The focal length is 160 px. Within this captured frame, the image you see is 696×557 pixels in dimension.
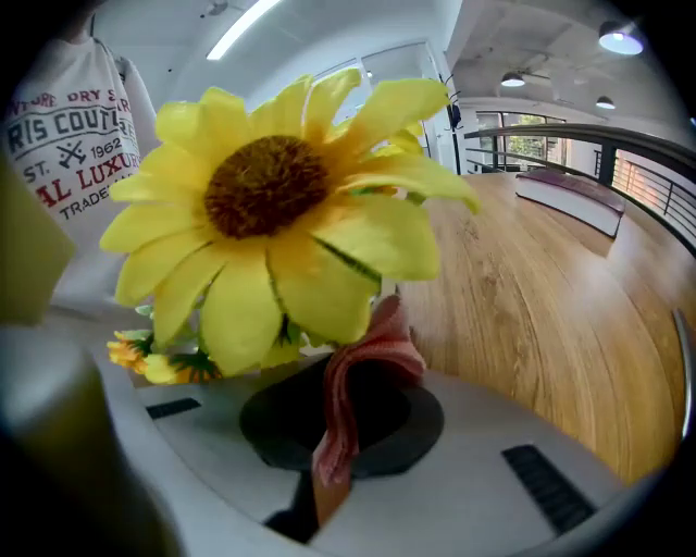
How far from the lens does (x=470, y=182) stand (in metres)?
0.38

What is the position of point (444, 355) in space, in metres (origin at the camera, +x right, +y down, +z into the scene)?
(0.073, 0.061, 0.108)

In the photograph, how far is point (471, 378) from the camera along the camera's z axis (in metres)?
0.09

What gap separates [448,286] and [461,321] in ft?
0.14

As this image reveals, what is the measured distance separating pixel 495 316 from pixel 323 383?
0.14m

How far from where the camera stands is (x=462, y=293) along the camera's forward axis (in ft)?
0.47

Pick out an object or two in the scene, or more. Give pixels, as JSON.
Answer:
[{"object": "folded red checked cloth", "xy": [342, 400]}, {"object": "large sunflower", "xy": [276, 213]}]

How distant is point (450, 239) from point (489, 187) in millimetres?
289

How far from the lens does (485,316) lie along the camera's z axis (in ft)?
0.38

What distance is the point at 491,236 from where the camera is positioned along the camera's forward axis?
0.606 feet

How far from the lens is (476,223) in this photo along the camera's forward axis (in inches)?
8.63

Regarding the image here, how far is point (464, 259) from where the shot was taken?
17.4 centimetres

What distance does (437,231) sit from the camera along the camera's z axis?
23.9 centimetres

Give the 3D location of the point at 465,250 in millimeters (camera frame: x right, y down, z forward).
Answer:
(150, -31, 184)
